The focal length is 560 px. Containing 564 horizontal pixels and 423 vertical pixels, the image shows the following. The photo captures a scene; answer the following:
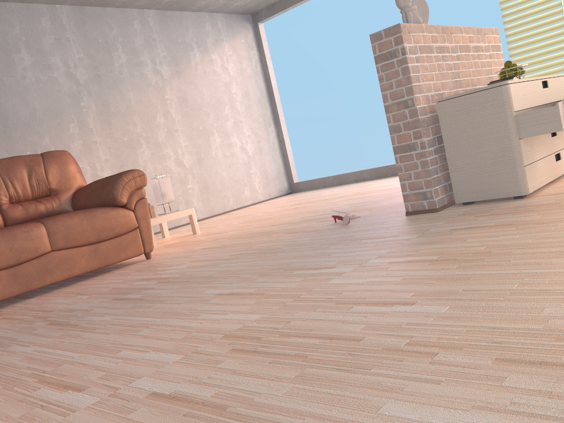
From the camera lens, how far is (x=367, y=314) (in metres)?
1.57

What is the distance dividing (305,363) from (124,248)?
2756 millimetres

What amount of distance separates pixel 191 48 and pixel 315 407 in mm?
6192

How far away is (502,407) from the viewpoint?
0.92 meters

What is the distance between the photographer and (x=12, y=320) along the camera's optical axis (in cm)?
277

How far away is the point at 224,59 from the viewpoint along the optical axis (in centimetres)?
705

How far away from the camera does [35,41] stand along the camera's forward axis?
5.30 meters

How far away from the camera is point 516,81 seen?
293cm

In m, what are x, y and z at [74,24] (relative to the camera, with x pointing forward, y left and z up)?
(5.61, 2.10, 1.89)

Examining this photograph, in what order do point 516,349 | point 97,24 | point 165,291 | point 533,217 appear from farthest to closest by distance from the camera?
point 97,24 > point 165,291 > point 533,217 > point 516,349

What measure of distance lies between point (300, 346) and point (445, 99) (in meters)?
2.08

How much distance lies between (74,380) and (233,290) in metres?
0.83

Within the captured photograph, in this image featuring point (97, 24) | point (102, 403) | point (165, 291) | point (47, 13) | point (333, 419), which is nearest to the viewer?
point (333, 419)

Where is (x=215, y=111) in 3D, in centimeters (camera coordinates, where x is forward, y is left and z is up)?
(686, 82, 123)

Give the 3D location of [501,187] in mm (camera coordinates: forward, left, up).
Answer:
(2965, -1164, 128)

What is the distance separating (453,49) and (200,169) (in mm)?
3756

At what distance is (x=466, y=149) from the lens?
9.99 feet

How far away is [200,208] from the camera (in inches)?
257

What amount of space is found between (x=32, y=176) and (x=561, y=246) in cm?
362

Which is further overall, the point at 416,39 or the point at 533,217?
the point at 416,39

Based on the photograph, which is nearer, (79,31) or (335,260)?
(335,260)

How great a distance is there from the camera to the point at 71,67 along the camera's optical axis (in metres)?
5.54

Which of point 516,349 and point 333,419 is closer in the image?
point 333,419
